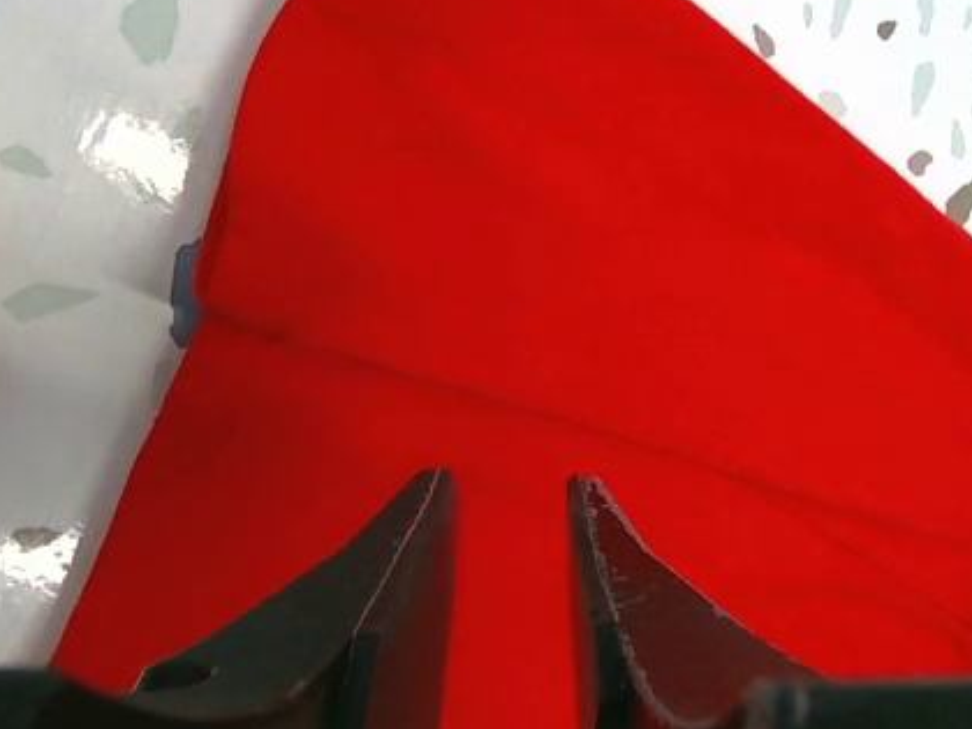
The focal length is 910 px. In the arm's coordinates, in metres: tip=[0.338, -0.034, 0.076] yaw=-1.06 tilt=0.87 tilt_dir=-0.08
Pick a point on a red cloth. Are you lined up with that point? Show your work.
Red cloth: at (535, 234)
Where the gripper would land, going straight down: (357, 413)
Error right in the picture ~ 0.046 m
Error up in the picture ~ 0.039 m
Picture right, in the arm's axes = (cos(yaw), sin(yaw)) = (cos(-1.06), sin(-1.06)) = (0.489, -0.872)
Picture up, in the arm's axes = (-sin(yaw), cos(yaw)) = (0.872, 0.489)
Move = error right * picture right + error up * picture up = 0.046 * (0.489, -0.872) + 0.039 * (0.872, 0.489) = (0.057, -0.021) m
Target = tip + move = (0.338, -0.034) + (0.057, -0.021) = (0.395, -0.055) m
Length of the move = sqrt(0.057**2 + (-0.021)**2) = 0.061 m
Lined up (within 0.02 m)? 0.061 >= 0.02, so no
